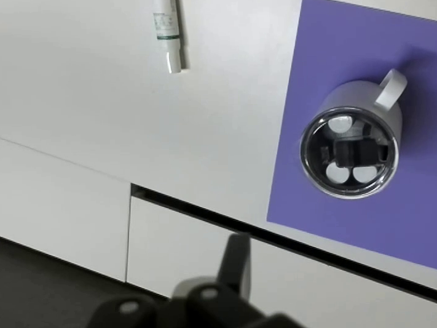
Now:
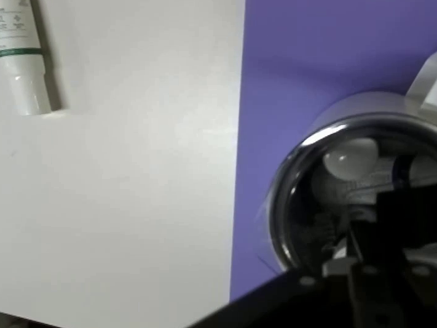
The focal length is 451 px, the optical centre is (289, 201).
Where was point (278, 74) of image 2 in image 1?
[312, 65]
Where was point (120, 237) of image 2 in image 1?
[211, 146]
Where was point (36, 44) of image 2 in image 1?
[177, 32]
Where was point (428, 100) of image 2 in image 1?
[377, 100]
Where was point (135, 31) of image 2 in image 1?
[234, 30]
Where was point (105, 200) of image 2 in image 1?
[204, 124]
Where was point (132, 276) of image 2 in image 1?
[215, 169]
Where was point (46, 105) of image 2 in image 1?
[179, 66]
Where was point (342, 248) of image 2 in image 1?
[332, 162]
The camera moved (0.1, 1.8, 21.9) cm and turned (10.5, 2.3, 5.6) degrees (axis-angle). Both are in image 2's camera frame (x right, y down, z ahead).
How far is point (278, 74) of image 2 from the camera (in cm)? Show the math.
Match in image 1: (312, 65)
Lens distortion: small
Without the rotation = (312, 65) rotated by (-10.5, -2.3, -5.6) degrees = (284, 151)
Parallax in y = 151 - 74 = 77 px
Pixels from centre = 151 - 201 = -50 px
Depth = (focal length * move down - pixels from centre * move ahead) / parallax = (451 * 1.8 - (-50) * 21.9) / 77 = (811.8 - (-1095)) / 77 = 1906.8 / 77 = 24.8 cm
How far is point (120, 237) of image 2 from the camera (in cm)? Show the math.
Match in image 1: (211, 146)
Lens distortion: small
Without the rotation = (211, 146) rotated by (-10.5, -2.3, -5.6) degrees = (192, 238)
Parallax in x = 192 - 120 = 72 px
Pixels from centre = 192 - 289 = -97 px
Depth = (focal length * move right - pixels from centre * move ahead) / parallax = (451 * 0.1 - (-97) * 21.9) / 72 = (45.1 - (-2124.3)) / 72 = 2169.4 / 72 = 30.1 cm
